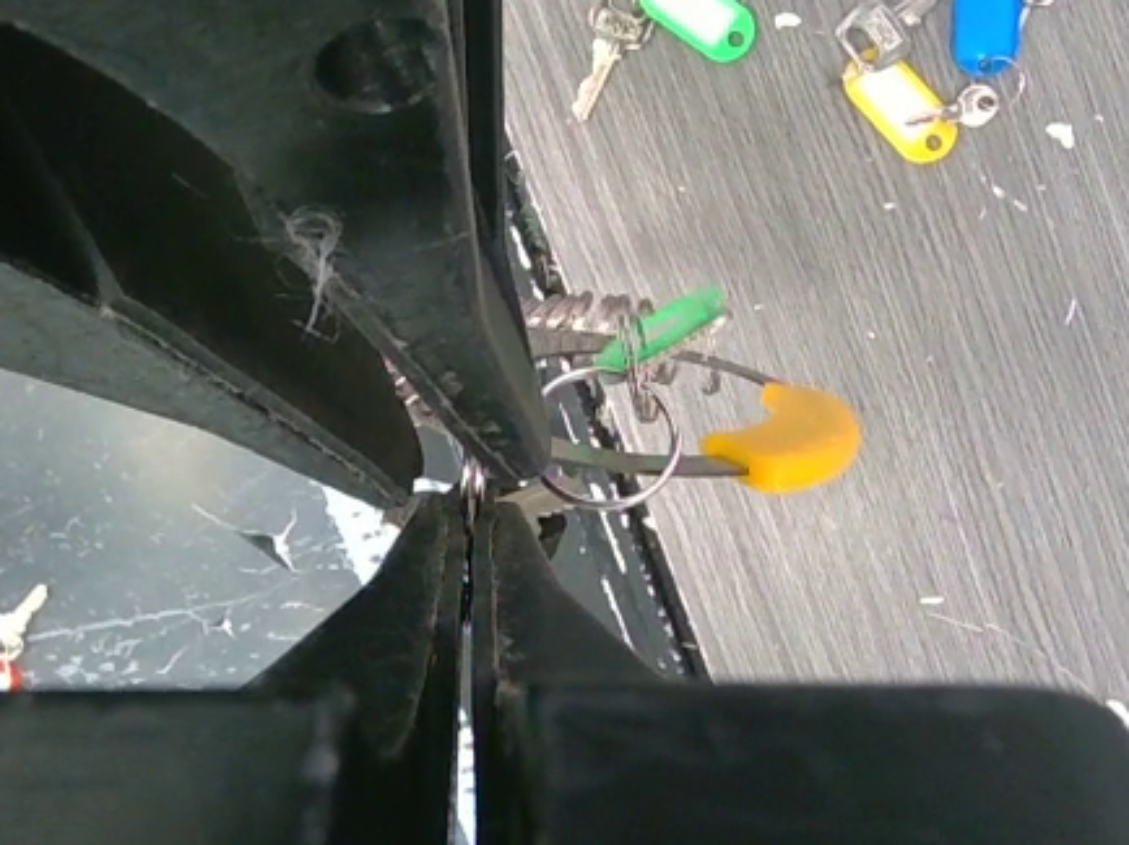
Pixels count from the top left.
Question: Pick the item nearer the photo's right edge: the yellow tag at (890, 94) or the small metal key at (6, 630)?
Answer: The yellow tag

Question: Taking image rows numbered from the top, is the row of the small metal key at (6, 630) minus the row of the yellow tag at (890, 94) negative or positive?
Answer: Positive

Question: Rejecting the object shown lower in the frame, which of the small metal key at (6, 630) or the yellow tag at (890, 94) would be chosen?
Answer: The yellow tag

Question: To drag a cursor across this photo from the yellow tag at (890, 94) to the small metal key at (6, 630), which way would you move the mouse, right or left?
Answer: Left

